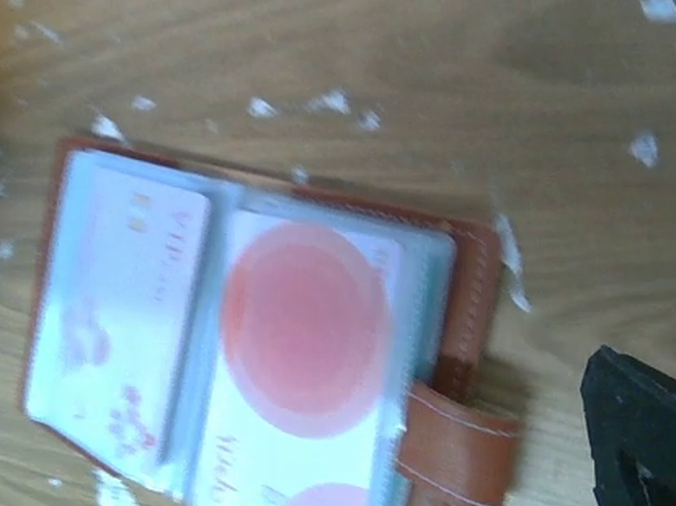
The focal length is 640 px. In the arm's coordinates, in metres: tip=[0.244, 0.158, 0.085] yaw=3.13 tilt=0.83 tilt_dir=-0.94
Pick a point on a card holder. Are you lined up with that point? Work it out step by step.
Card holder: pixel (257, 345)
Where the gripper would land if lowered vertically: (432, 356)
Gap right in the image ≈ -0.049 m
Gap up in the image ≈ 0.001 m
Image right, in the arm's axes = (cos(yaw), sin(yaw)) = (cos(3.13), sin(3.13)) = (-1.000, 0.012)
Image up, in the arm's axes = (-sin(yaw), cos(yaw)) = (-0.012, -1.000)
Move = gap right * image right + gap up * image up = -0.049 * (-1.000, 0.012) + 0.001 * (-0.012, -1.000) = (0.049, -0.002) m
New position = tip + move = (0.244, 0.158) + (0.049, -0.002) = (0.293, 0.156) m
Length of the move = sqrt(0.049^2 + (-0.002)^2) = 0.049 m
Lined up (within 0.02 m)? 0.049 >= 0.02, so no
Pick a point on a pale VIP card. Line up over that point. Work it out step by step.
Pale VIP card: pixel (293, 418)
Where the gripper would land if lowered vertically: (432, 356)
Gap right in the image ≈ -0.038 m
Gap up in the image ≈ -0.016 m
Image right, in the arm's axes = (cos(yaw), sin(yaw)) = (cos(3.13), sin(3.13)) = (-1.000, 0.012)
Image up, in the arm's axes = (-sin(yaw), cos(yaw)) = (-0.012, -1.000)
Move = gap right * image right + gap up * image up = -0.038 * (-1.000, 0.012) + (-0.016) * (-0.012, -1.000) = (0.038, 0.016) m
New position = tip + move = (0.244, 0.158) + (0.038, 0.016) = (0.282, 0.174) m
Length of the move = sqrt(0.038^2 + 0.016^2) = 0.041 m
Lined up before the move (within 0.02 m)? 0.041 >= 0.02, so no
